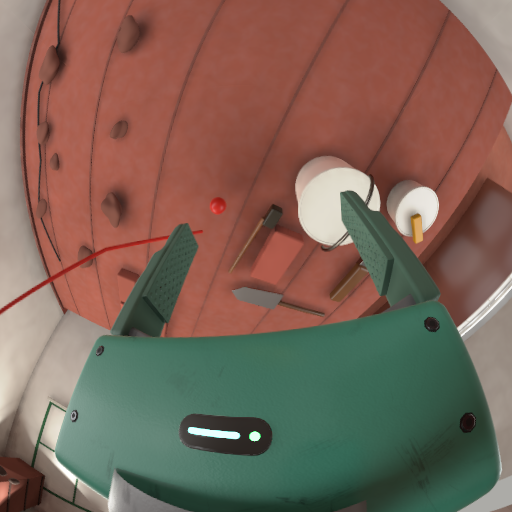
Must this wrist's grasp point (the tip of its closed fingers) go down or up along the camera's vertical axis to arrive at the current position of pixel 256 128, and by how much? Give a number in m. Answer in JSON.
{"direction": "up", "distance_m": 0.332}

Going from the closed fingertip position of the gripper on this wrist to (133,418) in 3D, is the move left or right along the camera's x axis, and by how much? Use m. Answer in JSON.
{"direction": "left", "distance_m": 0.034}

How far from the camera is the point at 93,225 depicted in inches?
29.79

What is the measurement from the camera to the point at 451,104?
38.3 cm

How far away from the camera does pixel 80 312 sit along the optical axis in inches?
48.51

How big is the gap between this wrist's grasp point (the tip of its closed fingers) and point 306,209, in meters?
0.391

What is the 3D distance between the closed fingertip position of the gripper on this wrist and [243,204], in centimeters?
56.1

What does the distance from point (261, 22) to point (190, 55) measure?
21.4 centimetres

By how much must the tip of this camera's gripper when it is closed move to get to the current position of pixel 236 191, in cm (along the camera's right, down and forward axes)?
(-6.6, -17.8, 51.8)

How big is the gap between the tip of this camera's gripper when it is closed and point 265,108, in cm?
52.0

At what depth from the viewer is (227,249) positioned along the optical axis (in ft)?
2.640

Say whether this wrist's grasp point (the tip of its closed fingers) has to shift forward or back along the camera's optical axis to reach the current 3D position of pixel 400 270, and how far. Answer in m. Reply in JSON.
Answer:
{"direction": "back", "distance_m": 0.076}

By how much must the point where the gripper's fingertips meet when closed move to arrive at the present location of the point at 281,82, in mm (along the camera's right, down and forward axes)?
(63, -438, 306)

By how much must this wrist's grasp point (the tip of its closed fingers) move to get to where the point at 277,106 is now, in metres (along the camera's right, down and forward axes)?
(0.053, -0.382, 0.351)

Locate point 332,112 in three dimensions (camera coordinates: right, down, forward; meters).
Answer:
(0.213, -0.400, 0.491)

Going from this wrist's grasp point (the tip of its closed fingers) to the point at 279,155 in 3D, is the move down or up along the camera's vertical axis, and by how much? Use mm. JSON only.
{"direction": "up", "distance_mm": 267}

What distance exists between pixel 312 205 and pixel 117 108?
66.8 centimetres

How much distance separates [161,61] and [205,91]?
176 mm

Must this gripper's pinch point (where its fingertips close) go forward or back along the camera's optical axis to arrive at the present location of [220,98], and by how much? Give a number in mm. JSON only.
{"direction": "forward", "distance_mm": 340}

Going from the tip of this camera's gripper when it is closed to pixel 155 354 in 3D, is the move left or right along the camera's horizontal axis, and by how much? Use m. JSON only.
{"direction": "left", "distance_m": 0.032}
